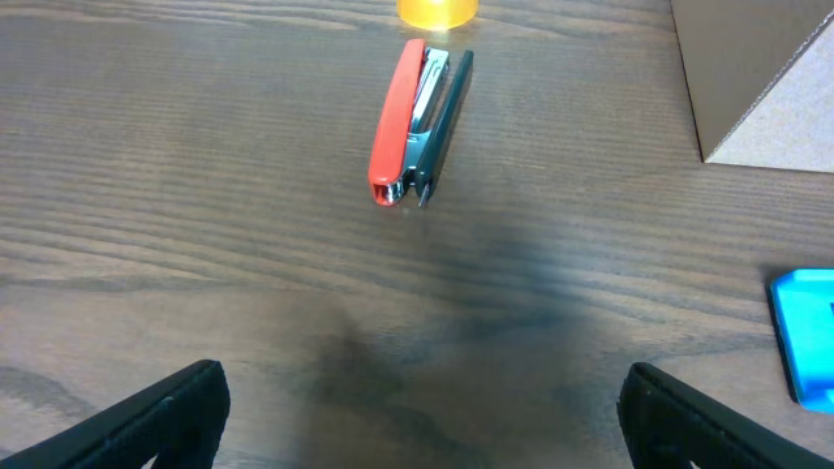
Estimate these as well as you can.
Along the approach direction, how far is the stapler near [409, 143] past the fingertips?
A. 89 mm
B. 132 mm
B
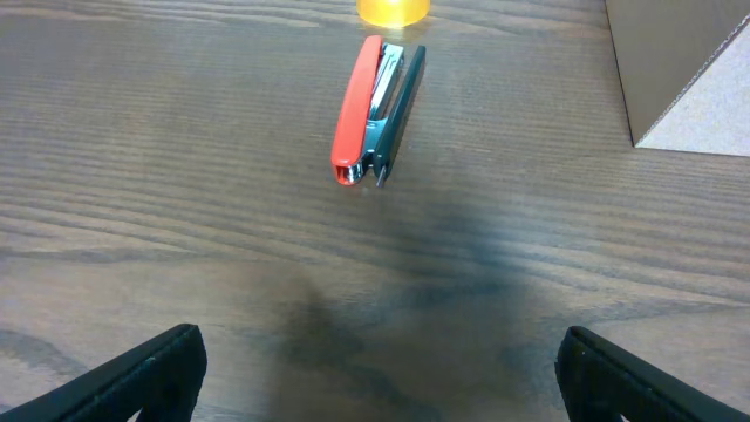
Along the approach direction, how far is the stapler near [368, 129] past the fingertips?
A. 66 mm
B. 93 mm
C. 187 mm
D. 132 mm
D
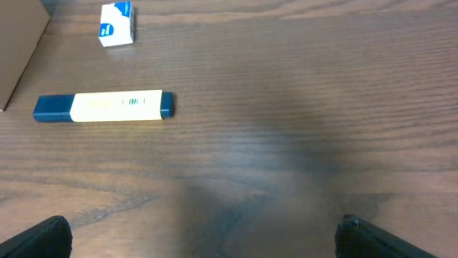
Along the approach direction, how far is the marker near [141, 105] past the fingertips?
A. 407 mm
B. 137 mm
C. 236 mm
B
